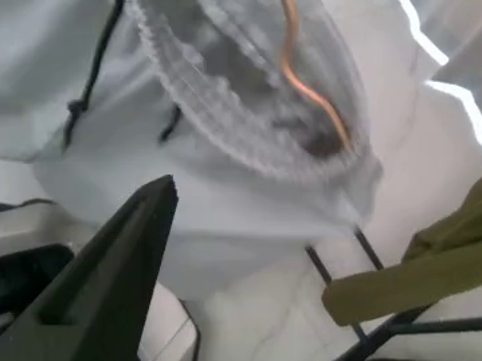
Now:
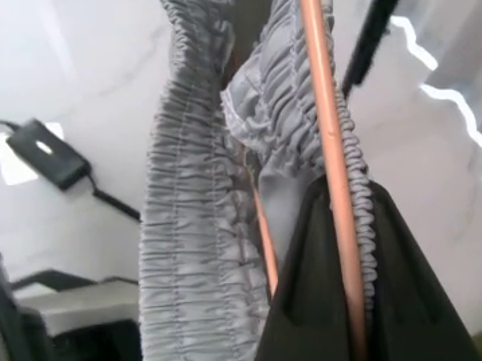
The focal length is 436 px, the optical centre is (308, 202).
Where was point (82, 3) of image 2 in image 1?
out of view
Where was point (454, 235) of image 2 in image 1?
[397, 140]
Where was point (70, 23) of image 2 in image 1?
out of view
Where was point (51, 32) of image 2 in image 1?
out of view
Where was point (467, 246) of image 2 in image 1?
[410, 151]
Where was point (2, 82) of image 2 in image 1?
out of view
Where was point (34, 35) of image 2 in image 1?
out of view
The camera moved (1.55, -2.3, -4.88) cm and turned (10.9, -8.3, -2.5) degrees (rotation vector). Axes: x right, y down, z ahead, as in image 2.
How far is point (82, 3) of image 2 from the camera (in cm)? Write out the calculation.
Match in image 1: out of view, so can't triangulate
Depth: about 142.7 cm
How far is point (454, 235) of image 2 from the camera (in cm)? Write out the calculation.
Match in image 1: (397, 140)
Lens distortion: small
With the camera's turn undone = (397, 140) rotated by (-10.9, 8.3, 2.5) degrees = (465, 228)
Shift in x = 465 - 454 = 11 px
Pixels from centre = 465 - 308 = 157 px
Depth = (focal length * move right - pixels from centre * move ahead) / shift = (436 * 1.55 - 157 * (-4.88)) / 11 = (675.8 - (-766.16)) / 11 = 1441.96 / 11 = 131.1 cm
